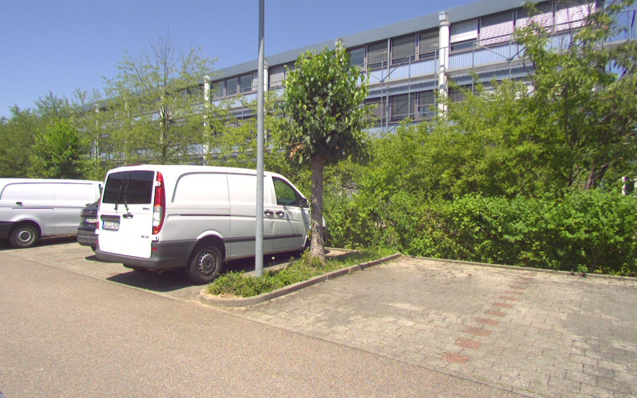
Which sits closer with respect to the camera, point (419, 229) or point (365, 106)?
point (365, 106)

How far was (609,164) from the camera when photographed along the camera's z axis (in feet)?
30.2

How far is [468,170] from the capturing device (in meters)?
8.62

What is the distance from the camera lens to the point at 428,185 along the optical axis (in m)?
10.1

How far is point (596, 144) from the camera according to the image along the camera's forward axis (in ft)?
30.7

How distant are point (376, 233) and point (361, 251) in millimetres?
601

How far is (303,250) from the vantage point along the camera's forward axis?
28.1 feet

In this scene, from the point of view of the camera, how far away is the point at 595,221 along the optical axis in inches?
273

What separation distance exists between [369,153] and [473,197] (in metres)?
2.67

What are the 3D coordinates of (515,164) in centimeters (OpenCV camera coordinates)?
(404, -70, 841)

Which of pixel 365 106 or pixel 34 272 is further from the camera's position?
pixel 34 272

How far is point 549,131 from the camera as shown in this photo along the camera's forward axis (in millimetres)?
8894

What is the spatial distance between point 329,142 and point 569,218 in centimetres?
435

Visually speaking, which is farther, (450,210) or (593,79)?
(450,210)

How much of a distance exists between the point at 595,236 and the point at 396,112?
21660 mm

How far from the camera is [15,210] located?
9.95m

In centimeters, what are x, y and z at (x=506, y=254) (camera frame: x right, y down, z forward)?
(369, 105, 806)

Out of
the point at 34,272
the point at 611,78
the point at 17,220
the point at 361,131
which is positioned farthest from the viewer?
the point at 17,220

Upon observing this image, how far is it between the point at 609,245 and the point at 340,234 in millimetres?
5190

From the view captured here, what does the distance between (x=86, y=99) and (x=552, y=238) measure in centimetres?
3134

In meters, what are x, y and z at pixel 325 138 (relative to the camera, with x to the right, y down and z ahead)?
(0.12, -1.00, 6.61)

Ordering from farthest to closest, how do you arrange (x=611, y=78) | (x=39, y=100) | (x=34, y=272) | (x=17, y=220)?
(x=39, y=100), (x=17, y=220), (x=611, y=78), (x=34, y=272)

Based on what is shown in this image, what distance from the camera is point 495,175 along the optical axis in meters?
8.56
